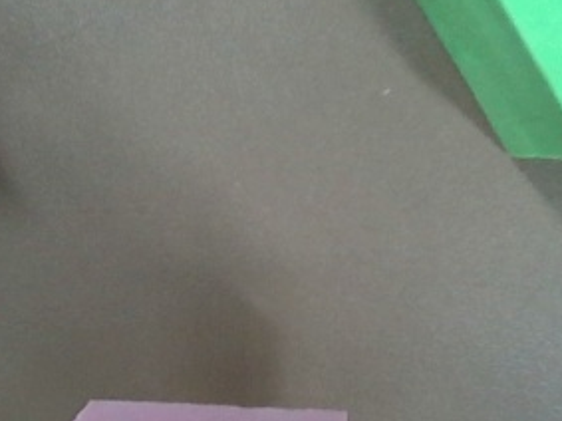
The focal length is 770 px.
[INFO] depth to point column 173, row 364 (cm): 20.9
[INFO] point column 8, row 255 to point column 453, row 420 straight line (cm): 13.0
[INFO] measured distance point column 203, row 40 to point column 449, row 372 (cm): 10.9
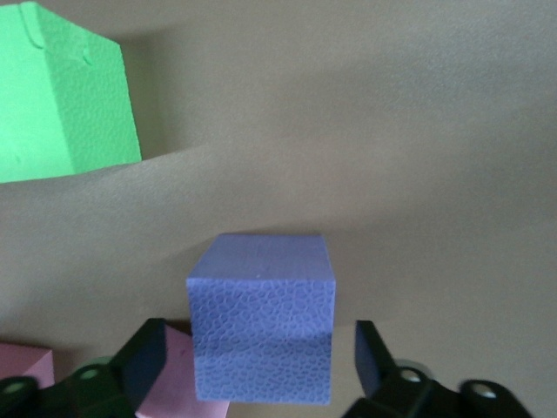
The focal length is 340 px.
[INFO] depth to the blue-purple block at column 261, row 296 (cm): 13.4
[INFO] the blue-purple block at column 261, row 296 to point column 137, row 207 straight line (cm): 10.0
[INFO] measured distance point column 110, row 290 to point column 169, row 65 (cm): 13.6
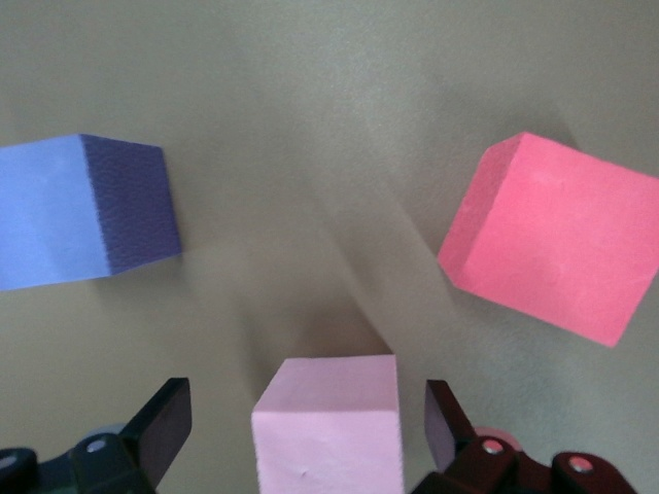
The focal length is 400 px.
[INFO] depth to the pink block at column 327, row 421 (cm): 16.4
[INFO] point column 316, row 93 to the pink block at column 327, row 421 straight line (cm): 15.5
[INFO] measured distance point column 539, row 458 to point column 571, row 224 (cm): 14.6
